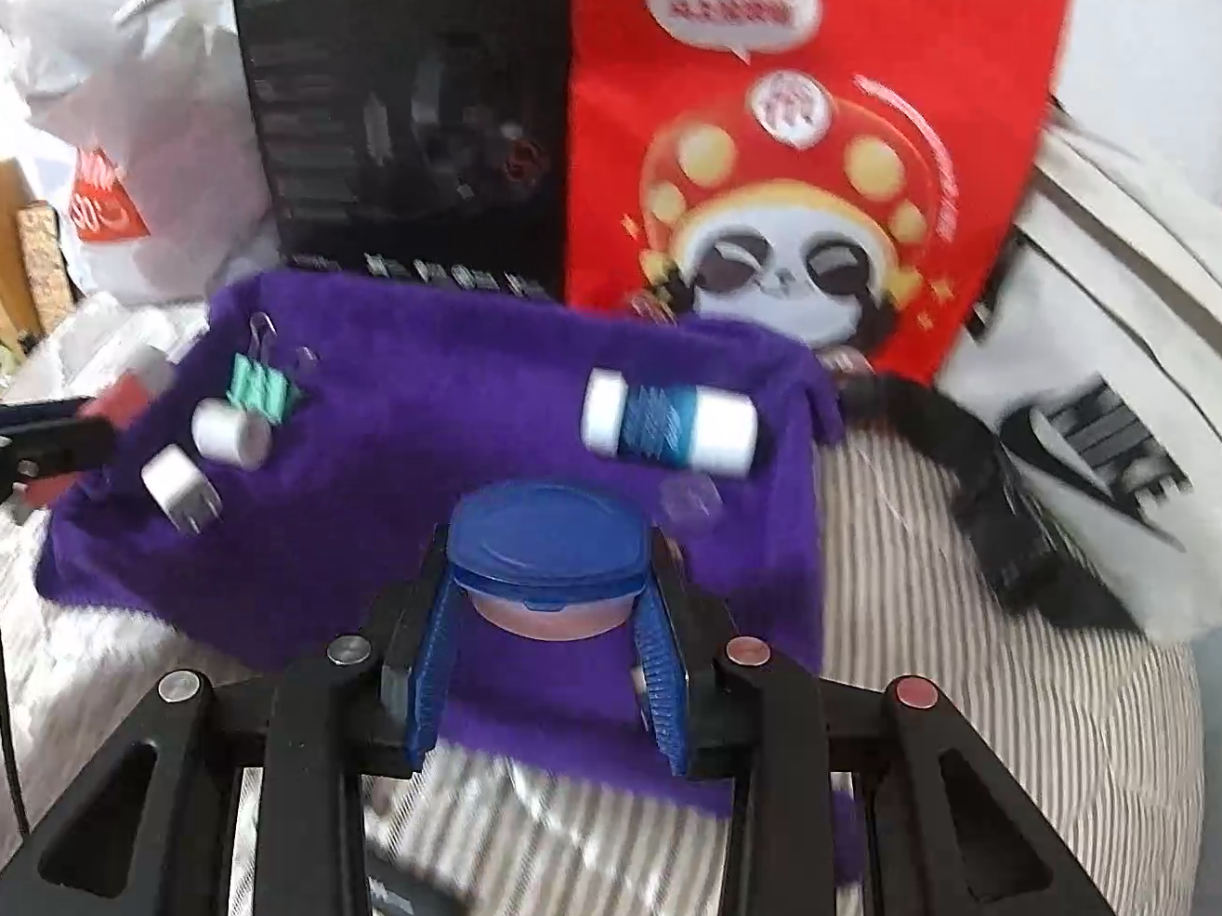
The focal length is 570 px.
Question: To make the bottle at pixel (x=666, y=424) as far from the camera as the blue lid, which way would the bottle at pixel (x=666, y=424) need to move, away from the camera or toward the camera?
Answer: Toward the camera

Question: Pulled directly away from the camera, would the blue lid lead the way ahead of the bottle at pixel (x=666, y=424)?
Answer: No

